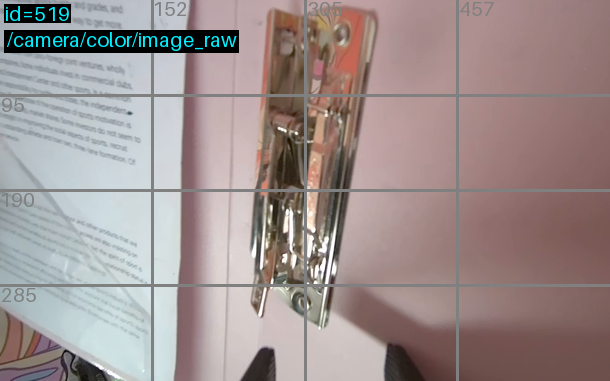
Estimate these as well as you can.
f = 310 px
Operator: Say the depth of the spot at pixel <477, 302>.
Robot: 7.5 cm
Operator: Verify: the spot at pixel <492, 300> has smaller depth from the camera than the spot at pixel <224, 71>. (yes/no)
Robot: yes
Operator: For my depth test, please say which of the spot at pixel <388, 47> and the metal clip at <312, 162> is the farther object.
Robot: the metal clip at <312, 162>
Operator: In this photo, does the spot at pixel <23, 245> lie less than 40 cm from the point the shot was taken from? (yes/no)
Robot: yes
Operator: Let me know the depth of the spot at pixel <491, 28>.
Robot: 5.9 cm
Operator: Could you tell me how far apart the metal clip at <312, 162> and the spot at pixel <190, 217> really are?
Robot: 7.5 cm
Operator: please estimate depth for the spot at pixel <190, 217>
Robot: 14.7 cm
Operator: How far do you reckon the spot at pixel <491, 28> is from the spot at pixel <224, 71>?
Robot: 8.5 cm
